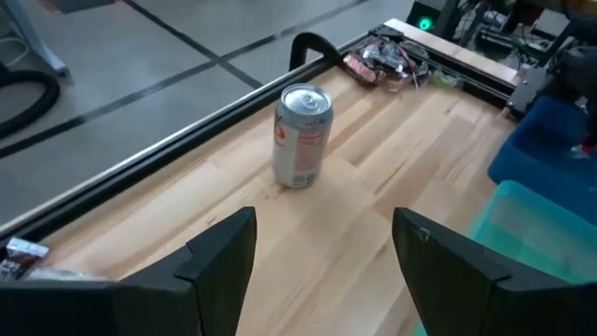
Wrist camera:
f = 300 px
Question: Give the horizontal offset in the image from the fingertips to the black frame rail.
[A] right: 28.4cm
[B] left: 28.4cm
Answer: B

Question: Say whether the silver can is less than 50cm from the pincer tips.
[A] Yes
[B] No
Answer: A

Question: how much further does the gripper need to advance to be level with the black frame rail
[A] 18.7cm
[B] 31.1cm
Answer: A

